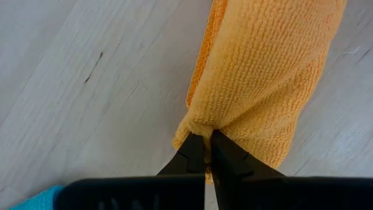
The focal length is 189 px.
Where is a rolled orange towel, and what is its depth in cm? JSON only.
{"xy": [262, 76], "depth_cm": 9.5}
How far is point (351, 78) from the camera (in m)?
0.113
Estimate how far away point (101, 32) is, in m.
0.102
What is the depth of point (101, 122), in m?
0.111
